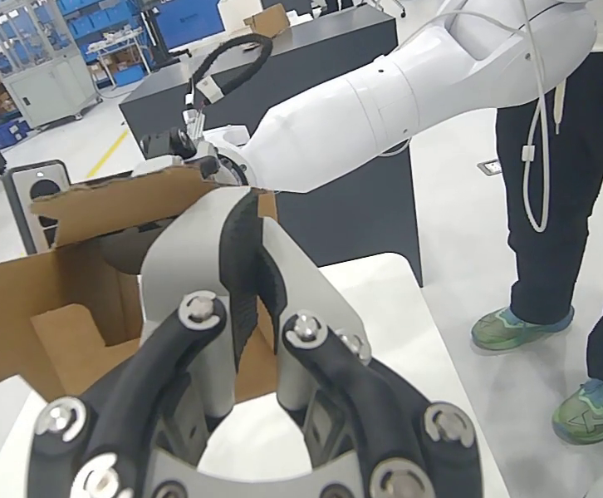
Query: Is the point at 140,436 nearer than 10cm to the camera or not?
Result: Yes.
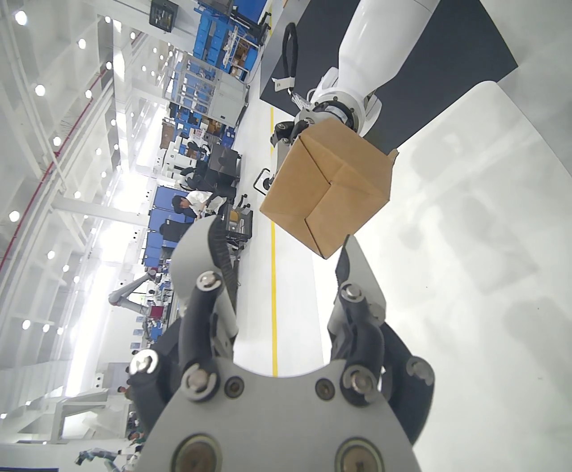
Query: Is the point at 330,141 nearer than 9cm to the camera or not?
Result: No.
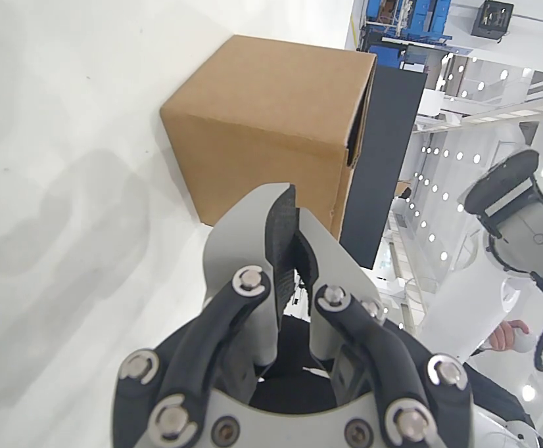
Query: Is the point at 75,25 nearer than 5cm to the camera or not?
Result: No.
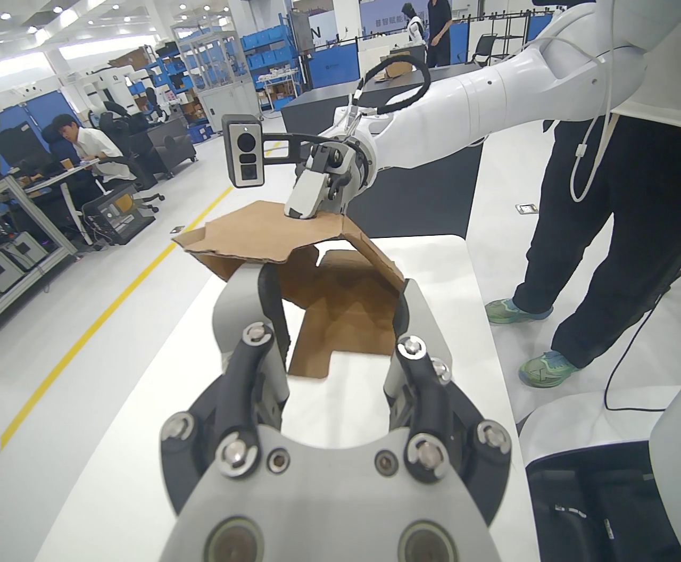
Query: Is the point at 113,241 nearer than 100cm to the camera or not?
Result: No.
